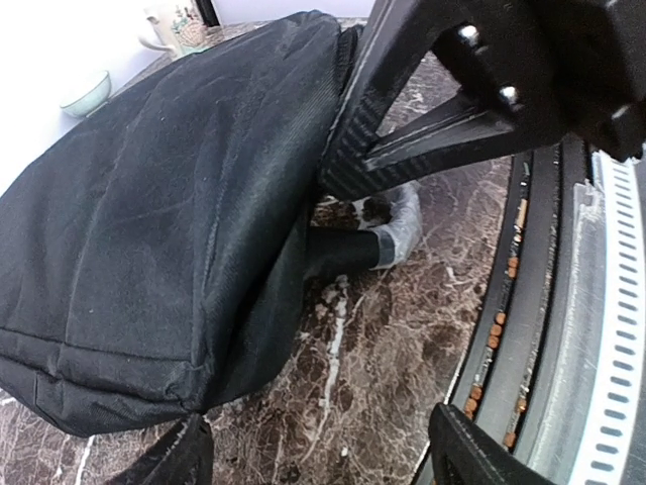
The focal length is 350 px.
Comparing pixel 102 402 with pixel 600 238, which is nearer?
pixel 102 402

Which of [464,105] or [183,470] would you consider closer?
[183,470]

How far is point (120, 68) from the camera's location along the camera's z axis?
59.7cm

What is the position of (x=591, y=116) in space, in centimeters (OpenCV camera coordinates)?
(7.1, -3.3, 6.5)

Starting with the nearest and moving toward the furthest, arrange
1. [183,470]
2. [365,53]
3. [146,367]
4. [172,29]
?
[183,470], [365,53], [146,367], [172,29]

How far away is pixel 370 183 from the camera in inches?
4.21

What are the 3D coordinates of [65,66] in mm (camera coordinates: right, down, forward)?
(-481, -343, 487)

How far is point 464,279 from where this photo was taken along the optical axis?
215 millimetres

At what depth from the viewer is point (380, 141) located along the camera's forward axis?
0.363ft

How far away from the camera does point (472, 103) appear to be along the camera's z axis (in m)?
0.100

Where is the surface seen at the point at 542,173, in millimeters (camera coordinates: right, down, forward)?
(196, -60, 249)

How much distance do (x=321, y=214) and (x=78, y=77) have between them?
631 millimetres

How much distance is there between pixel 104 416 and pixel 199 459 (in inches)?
2.67

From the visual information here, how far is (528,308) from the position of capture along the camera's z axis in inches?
7.60

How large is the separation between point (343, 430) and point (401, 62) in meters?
0.182

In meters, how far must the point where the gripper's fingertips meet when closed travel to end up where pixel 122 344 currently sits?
0.082

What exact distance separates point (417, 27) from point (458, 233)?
0.191 metres

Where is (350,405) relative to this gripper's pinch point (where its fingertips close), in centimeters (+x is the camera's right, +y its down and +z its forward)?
(1.9, 4.0, 9.3)

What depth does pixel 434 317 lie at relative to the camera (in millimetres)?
205

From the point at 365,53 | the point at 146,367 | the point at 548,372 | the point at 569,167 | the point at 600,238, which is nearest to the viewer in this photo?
the point at 365,53

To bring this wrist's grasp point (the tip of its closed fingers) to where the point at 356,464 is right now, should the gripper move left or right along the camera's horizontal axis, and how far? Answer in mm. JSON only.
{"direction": "right", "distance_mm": 21}

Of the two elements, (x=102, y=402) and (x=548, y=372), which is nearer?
(x=102, y=402)

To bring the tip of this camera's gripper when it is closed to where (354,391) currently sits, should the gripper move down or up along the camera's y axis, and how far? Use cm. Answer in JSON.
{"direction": "down", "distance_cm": 3.2}

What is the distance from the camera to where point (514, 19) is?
6.2cm

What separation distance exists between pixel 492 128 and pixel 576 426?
17.8 centimetres

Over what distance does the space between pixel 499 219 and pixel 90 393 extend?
27.4 cm

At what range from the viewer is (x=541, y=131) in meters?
0.083
